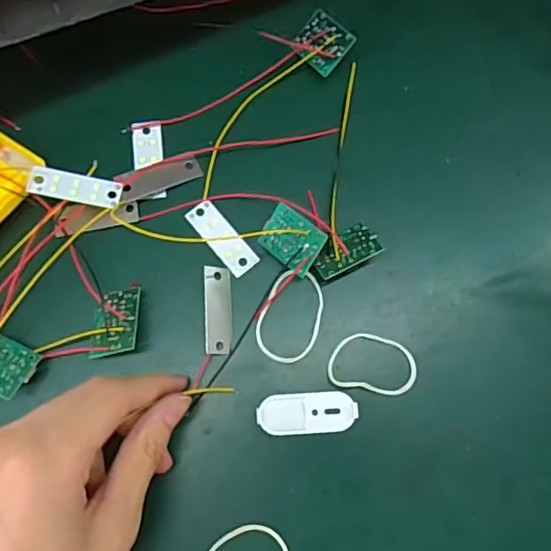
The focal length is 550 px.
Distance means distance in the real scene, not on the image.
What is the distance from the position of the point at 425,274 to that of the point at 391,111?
99 millimetres

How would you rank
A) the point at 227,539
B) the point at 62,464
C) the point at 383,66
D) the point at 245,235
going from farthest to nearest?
the point at 383,66 > the point at 245,235 > the point at 227,539 > the point at 62,464

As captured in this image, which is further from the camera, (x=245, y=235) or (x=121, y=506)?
(x=245, y=235)

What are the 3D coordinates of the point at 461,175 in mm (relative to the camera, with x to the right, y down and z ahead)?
(106, -57, 316)

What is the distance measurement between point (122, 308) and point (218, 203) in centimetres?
7.8

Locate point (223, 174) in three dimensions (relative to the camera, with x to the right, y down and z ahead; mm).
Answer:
(-30, -58, 321)

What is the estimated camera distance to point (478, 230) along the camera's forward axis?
30.9 centimetres

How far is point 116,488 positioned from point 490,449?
0.185 meters

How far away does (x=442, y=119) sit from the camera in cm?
32.5

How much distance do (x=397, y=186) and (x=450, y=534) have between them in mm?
184

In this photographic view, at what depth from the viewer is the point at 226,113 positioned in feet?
1.050

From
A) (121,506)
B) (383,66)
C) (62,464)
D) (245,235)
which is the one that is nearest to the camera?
(62,464)

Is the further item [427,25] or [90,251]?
[427,25]

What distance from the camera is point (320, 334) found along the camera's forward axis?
291 mm

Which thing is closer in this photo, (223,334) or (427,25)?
(223,334)

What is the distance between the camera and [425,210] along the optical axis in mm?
314

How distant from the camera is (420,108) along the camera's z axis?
1.075 ft

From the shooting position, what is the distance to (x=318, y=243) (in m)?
0.284

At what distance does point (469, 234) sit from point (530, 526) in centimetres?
15.2

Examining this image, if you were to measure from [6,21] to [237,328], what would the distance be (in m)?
0.183

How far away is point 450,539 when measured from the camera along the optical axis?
10.59 inches

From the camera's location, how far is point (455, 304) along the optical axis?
299mm

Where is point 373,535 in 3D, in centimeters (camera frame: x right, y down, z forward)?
(4.8, 12.8, 27.2)
